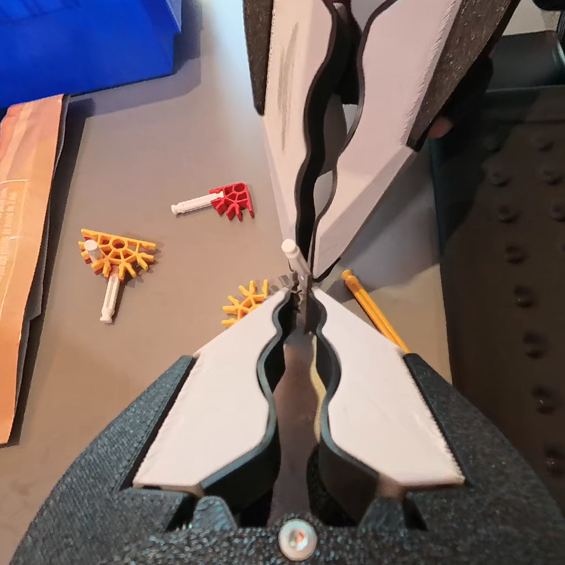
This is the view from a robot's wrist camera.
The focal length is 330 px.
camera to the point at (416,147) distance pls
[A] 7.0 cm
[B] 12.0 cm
B

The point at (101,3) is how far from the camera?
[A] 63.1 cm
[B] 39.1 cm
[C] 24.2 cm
C

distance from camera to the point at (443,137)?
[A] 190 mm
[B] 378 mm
A

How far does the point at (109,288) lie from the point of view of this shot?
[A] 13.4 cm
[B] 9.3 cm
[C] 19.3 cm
C

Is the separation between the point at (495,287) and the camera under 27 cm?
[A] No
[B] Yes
B

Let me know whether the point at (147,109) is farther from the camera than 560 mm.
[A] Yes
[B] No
B

